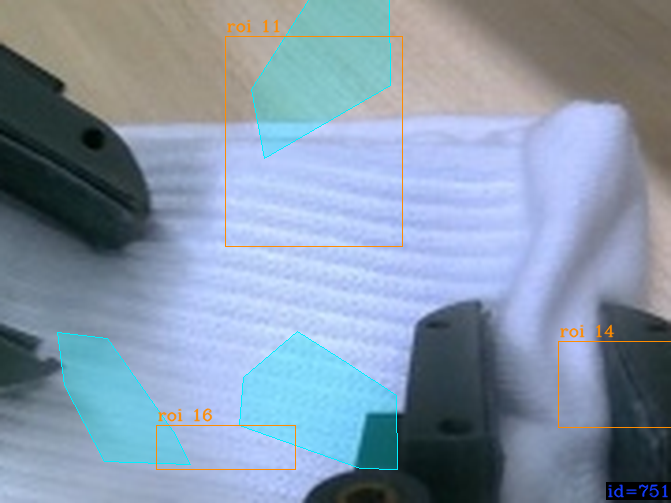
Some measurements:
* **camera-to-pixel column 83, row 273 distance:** 141 mm
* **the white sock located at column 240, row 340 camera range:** 116 mm
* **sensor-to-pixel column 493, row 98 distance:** 139 mm
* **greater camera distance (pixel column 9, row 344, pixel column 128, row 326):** pixel column 128, row 326
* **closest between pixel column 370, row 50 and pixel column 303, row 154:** pixel column 303, row 154
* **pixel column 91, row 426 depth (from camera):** 128 mm
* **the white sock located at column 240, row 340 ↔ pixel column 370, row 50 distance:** 64 mm
